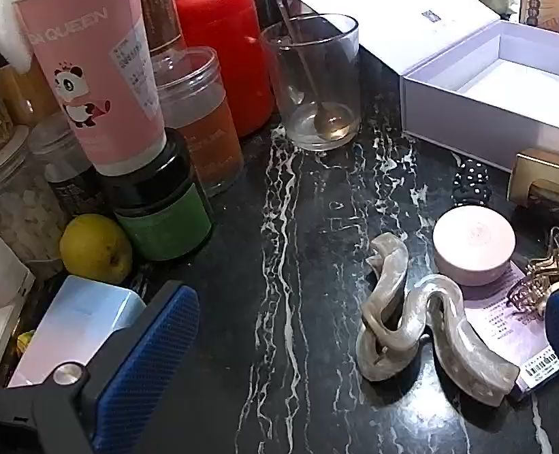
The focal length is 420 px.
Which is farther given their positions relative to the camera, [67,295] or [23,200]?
[23,200]

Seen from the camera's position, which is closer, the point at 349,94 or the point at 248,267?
the point at 248,267

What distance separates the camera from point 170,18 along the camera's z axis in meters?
0.30

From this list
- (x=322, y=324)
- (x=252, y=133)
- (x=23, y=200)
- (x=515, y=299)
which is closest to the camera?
(x=515, y=299)

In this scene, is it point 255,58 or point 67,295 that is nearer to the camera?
point 67,295

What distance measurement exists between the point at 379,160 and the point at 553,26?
0.30m

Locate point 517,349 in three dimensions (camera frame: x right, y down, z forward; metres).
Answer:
(0.122, 0.070, 0.190)

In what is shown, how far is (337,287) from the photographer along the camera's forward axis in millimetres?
270

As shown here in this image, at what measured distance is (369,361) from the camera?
21.6cm

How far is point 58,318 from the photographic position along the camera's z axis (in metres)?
0.25

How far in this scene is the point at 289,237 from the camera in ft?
1.02

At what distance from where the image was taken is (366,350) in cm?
21.9

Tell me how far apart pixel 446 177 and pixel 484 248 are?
11.9 cm

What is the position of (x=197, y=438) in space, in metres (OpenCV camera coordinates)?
(-0.052, 0.120, 0.214)

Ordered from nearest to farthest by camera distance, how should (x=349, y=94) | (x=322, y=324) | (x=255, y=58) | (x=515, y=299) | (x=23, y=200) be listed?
(x=515, y=299) < (x=322, y=324) < (x=23, y=200) < (x=349, y=94) < (x=255, y=58)

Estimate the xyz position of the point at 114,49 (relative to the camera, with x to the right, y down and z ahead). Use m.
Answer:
(-0.100, -0.096, 0.213)

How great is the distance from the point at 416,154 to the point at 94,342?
0.29 metres

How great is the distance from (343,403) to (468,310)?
0.287 feet

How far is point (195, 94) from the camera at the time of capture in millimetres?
305

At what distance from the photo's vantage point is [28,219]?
302 mm

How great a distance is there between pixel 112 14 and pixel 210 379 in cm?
21.5

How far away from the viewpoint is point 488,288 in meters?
0.22

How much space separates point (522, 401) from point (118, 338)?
19.9 centimetres
